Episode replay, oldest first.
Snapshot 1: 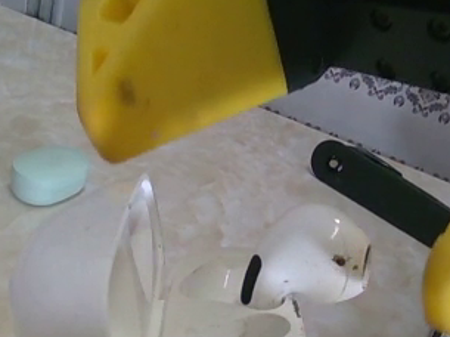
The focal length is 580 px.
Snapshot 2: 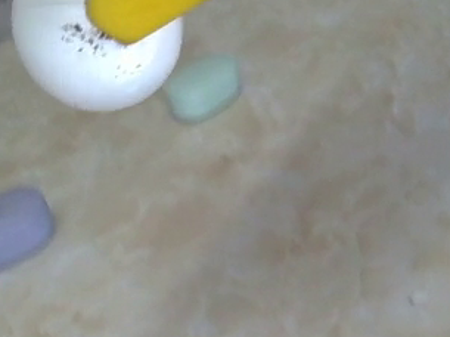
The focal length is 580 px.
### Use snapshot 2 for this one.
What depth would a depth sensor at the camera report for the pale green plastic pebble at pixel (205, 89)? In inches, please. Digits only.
16.0

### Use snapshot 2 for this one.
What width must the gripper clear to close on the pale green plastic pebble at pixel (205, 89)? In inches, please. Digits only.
2.3

